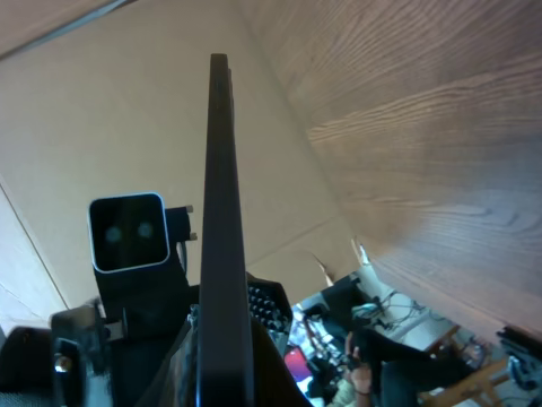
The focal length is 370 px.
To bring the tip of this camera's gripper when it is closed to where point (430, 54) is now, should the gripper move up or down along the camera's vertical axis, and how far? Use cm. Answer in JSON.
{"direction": "up", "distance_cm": 19.9}

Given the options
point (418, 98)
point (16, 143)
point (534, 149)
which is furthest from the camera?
point (16, 143)

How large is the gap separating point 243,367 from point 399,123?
532 mm

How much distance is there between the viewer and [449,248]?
1.927 ft

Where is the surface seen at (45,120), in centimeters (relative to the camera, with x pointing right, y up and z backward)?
(-49.5, 18.3, -75.8)

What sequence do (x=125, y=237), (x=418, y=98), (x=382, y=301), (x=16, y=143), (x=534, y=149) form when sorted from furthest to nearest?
(x=382, y=301) > (x=16, y=143) > (x=418, y=98) > (x=534, y=149) > (x=125, y=237)

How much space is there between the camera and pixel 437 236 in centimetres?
60.2

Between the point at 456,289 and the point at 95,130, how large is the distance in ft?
2.545

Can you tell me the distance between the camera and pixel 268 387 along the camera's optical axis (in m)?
0.061

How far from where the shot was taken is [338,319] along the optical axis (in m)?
4.103

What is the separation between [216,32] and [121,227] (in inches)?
29.66

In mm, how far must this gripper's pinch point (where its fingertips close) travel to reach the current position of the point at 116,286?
132

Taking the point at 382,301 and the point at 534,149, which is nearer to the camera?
the point at 534,149

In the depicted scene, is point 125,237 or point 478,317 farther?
point 478,317

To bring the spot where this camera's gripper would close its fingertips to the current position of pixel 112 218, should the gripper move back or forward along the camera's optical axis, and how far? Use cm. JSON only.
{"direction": "forward", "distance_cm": 10.3}

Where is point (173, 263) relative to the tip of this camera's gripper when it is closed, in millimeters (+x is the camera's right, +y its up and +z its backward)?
(-48, -1, -117)

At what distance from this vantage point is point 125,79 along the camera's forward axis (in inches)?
31.13

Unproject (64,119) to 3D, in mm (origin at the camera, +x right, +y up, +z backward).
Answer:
(-455, 186, -767)

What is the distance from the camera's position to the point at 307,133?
2.861 ft

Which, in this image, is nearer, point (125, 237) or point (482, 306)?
point (125, 237)

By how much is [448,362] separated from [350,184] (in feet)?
5.363

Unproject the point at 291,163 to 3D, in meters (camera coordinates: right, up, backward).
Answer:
(0.049, 0.098, -0.906)

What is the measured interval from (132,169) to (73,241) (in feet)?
0.694

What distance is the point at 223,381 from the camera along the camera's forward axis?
60 mm

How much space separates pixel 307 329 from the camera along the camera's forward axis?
13.509ft

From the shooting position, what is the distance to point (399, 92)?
503 millimetres
